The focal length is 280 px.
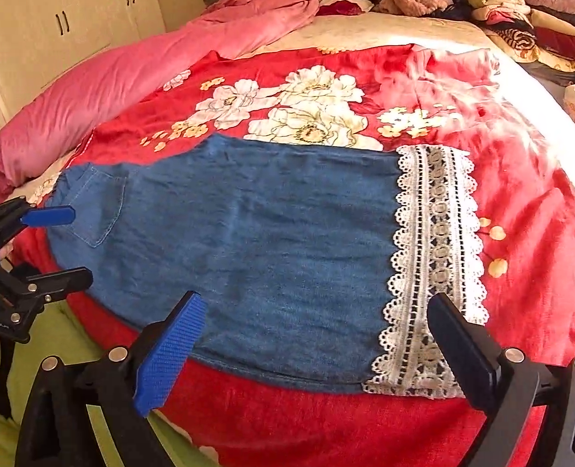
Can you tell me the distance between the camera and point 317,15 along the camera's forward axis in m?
1.320

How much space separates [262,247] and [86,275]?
0.139 metres

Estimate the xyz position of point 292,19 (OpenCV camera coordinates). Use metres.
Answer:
(-0.002, -0.957, 0.998)

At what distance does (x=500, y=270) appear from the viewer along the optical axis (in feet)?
0.527

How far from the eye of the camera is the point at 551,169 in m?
0.217

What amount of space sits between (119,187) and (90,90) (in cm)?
46.5

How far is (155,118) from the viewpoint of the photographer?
1.538 feet

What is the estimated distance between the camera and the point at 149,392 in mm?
66

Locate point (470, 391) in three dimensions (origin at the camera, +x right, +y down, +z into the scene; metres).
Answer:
(0.054, 0.050, 0.062)

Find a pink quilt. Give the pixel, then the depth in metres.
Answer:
(136, 73), 0.579 metres

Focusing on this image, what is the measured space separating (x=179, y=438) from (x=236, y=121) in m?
0.388

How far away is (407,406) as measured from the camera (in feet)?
0.438

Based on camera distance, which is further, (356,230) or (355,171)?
(355,171)

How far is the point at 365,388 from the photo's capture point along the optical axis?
146 millimetres

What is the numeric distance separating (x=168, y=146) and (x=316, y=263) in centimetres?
31.1

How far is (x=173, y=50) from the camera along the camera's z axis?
0.624 meters

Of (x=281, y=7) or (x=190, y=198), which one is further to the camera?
(x=281, y=7)

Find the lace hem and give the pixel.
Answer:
(433, 261)

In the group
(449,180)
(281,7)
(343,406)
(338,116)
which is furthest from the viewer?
(281,7)
